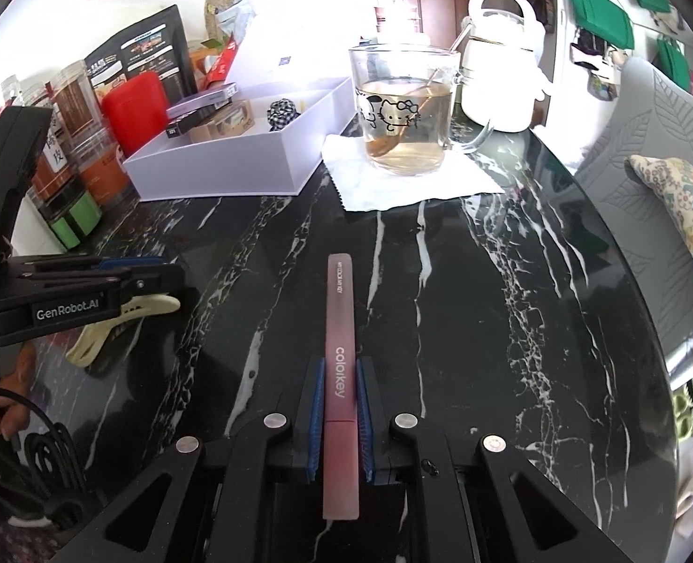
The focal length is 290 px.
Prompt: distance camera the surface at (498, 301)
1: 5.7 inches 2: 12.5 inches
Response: 1

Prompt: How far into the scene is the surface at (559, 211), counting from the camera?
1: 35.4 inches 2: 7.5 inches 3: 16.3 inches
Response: 2

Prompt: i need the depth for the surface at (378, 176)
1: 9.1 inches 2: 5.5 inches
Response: 1

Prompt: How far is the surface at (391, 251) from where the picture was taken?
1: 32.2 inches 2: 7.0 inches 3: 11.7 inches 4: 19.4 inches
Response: 2

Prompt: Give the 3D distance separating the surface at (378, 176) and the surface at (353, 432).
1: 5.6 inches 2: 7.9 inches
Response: 2

